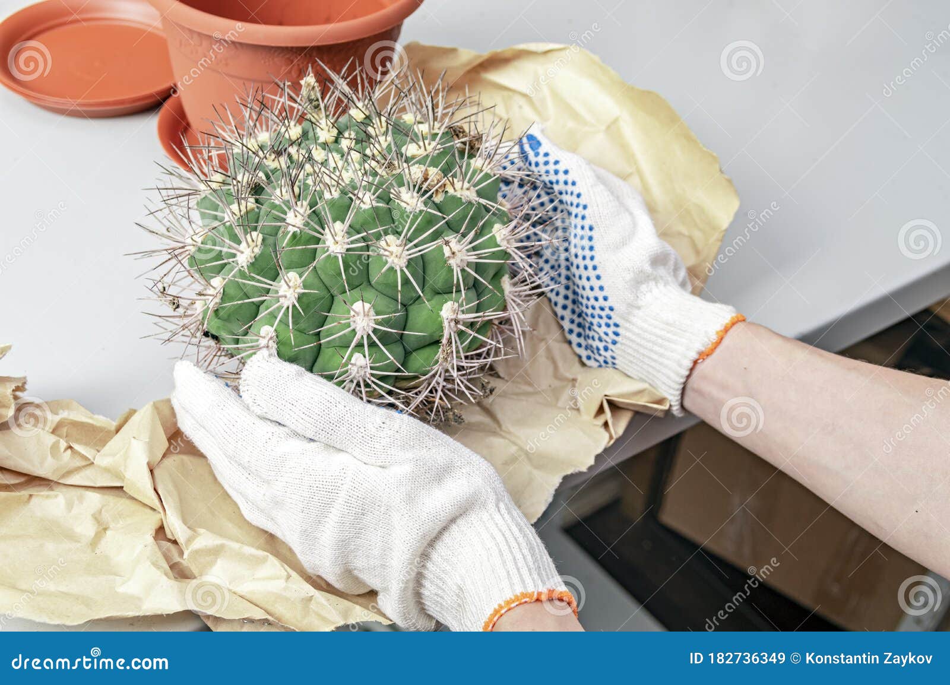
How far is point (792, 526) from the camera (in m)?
0.789
